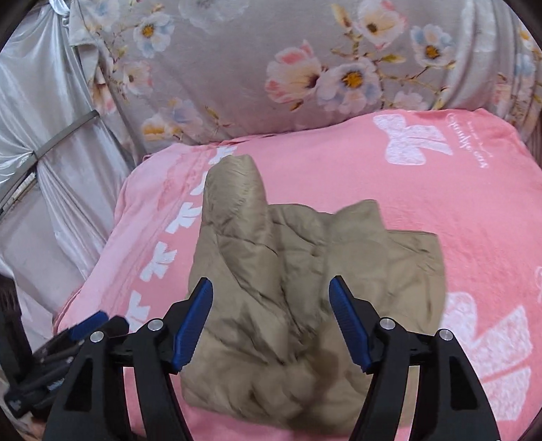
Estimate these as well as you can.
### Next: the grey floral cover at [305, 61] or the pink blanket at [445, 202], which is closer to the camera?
The pink blanket.

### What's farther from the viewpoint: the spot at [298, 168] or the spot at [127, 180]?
The spot at [127, 180].

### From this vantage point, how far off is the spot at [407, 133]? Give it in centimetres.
About 50.8 cm.

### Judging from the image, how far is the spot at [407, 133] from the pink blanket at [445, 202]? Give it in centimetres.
About 29.2 cm.

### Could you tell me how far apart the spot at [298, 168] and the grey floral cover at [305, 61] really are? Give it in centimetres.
About 31.7 cm.

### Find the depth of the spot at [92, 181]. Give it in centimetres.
About 60.6 cm.

